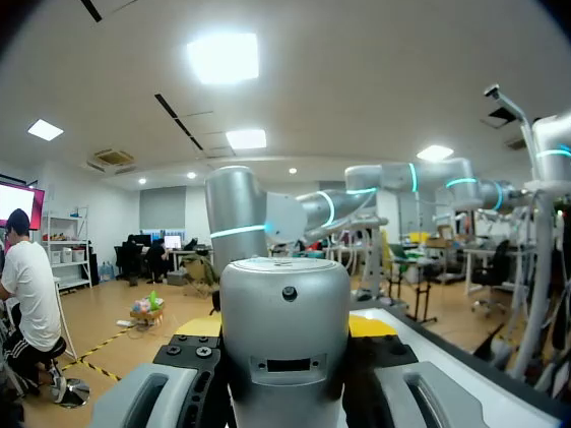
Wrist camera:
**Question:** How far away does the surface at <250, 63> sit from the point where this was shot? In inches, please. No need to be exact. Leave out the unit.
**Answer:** 63

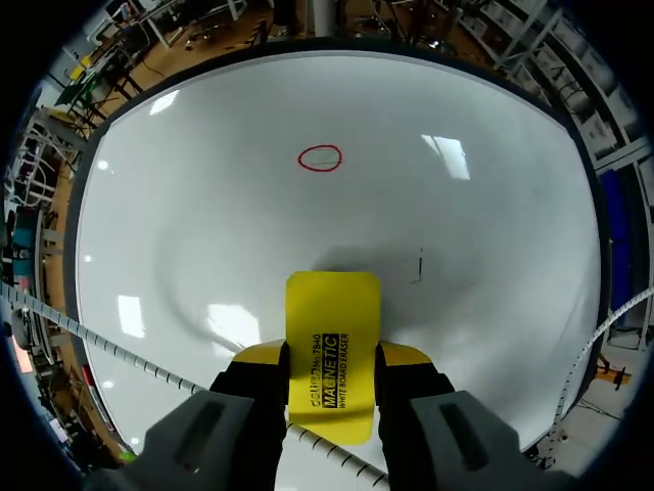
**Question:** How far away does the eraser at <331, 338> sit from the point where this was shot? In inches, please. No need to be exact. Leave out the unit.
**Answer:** 4

